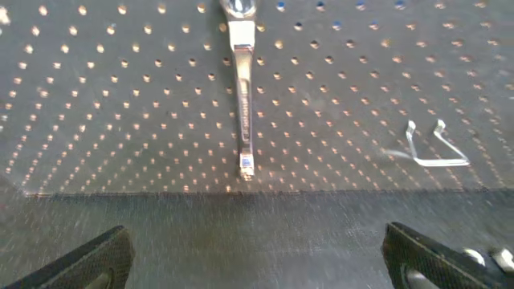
Q1. How far is the wrench seen at (243, 104) laterally from where the fingertips are? Answer in centimetres.
A1. Left: 1.6 cm

Q2. How far is the pegboard seen at (120, 95) laterally from where the fingertips are?
A: right: 12.1 cm B: left: 12.1 cm
A2. B

Q3. How far is the wrench seen at (243, 104) in front of your fingers, counting only the direction they point?
A: 138.2 cm B: 14.0 cm C: 64.4 cm D: 30.0 cm
A3. B

Q4. how far forward must the claw go to be level with the pegboard seen at (120, 95)
A: 13.8 cm B: 25.4 cm
A4. A

